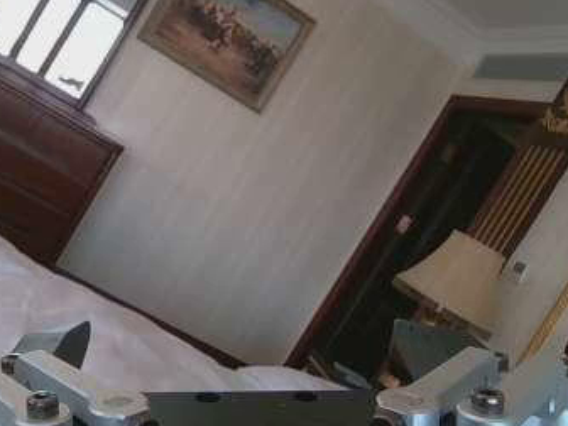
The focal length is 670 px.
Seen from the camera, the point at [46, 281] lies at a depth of 4.8 ft.
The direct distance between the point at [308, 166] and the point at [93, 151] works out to 4.3 ft.
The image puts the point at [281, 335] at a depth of 13.1 ft.
